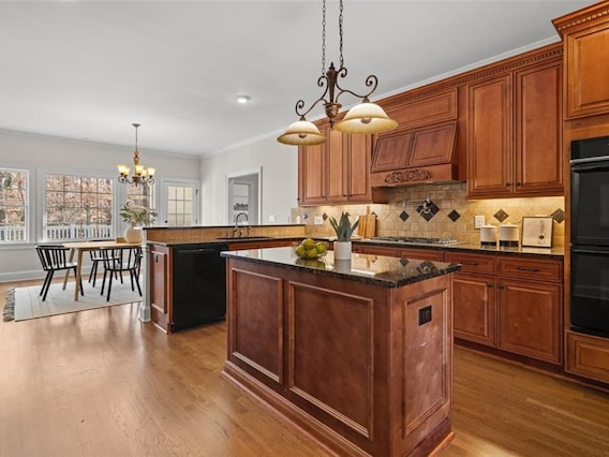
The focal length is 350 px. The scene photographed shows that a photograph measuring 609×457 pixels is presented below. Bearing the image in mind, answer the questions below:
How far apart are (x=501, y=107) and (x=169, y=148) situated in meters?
6.59

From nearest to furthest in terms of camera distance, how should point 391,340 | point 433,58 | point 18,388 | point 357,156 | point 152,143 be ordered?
point 391,340, point 18,388, point 433,58, point 357,156, point 152,143

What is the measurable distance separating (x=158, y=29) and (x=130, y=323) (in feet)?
9.70

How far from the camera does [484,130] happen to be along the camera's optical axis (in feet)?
11.3

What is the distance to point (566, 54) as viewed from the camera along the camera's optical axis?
2581 millimetres

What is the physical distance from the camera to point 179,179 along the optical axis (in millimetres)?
8334

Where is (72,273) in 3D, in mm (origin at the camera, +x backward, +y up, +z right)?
(-7121, -910, -4755)

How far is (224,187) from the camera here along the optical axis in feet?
25.7

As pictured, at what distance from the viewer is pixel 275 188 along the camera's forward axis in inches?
254

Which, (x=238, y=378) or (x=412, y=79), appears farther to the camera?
(x=412, y=79)

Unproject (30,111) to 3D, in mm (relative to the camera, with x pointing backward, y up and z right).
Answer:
(-5053, 1710, -3993)

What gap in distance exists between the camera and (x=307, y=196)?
17.3 feet

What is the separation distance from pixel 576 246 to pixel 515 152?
42.4 inches

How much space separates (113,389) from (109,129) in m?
5.10

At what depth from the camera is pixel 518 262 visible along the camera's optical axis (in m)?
2.86

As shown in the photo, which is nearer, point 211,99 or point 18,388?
point 18,388

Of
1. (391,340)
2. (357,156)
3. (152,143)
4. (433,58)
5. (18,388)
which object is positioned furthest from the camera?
(152,143)

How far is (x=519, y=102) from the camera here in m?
3.20

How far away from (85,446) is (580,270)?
3.22m

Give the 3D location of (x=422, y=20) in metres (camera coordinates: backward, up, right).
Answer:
(-2.82, 1.64, 0.93)

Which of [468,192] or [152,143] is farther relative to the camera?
[152,143]

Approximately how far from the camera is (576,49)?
8.30ft

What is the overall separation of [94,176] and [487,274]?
23.7 feet
